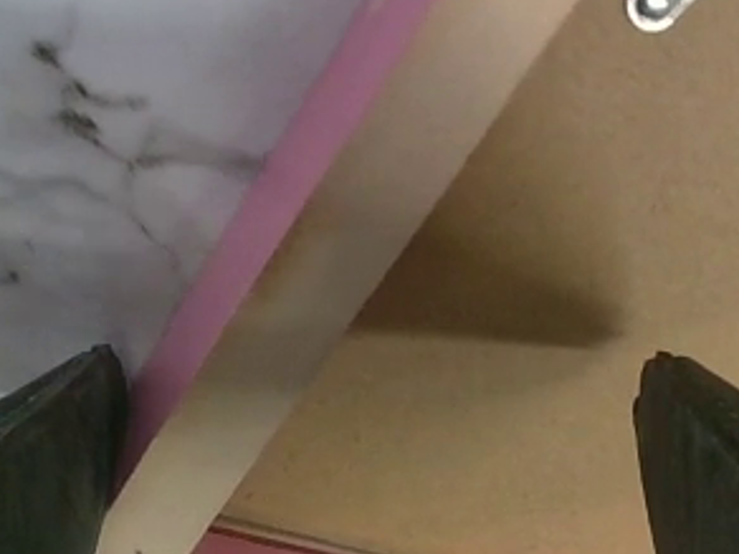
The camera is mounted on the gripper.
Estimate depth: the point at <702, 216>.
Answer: About 15.0 cm
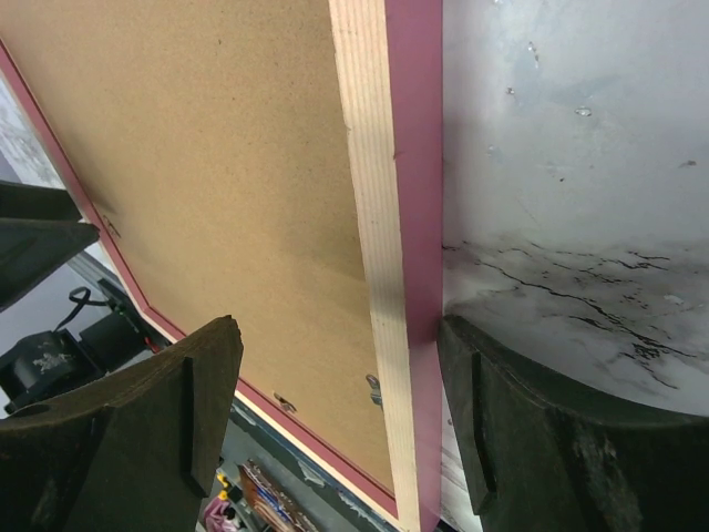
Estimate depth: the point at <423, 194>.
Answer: About 11.6 cm
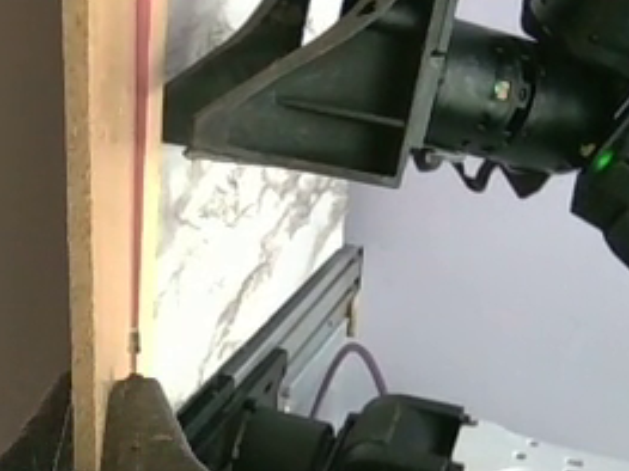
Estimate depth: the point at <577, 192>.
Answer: About 44.8 cm
